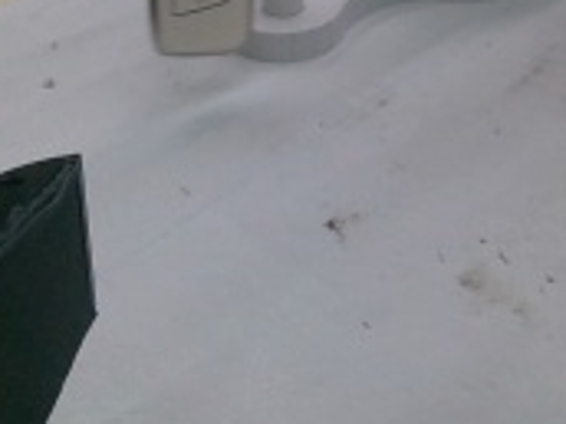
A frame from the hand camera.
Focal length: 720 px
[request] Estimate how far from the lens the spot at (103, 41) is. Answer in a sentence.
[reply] Relative to the camera, the spot at (103, 41) sits at a depth of 350 millimeters.
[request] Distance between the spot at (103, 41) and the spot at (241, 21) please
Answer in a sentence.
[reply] Taking depth into account, the spot at (103, 41) and the spot at (241, 21) are 95 millimeters apart.
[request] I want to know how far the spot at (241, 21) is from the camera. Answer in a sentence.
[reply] From where the picture was taken, the spot at (241, 21) is about 287 millimeters away.
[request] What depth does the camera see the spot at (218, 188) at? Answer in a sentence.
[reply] Relative to the camera, the spot at (218, 188) sits at a depth of 271 millimeters.
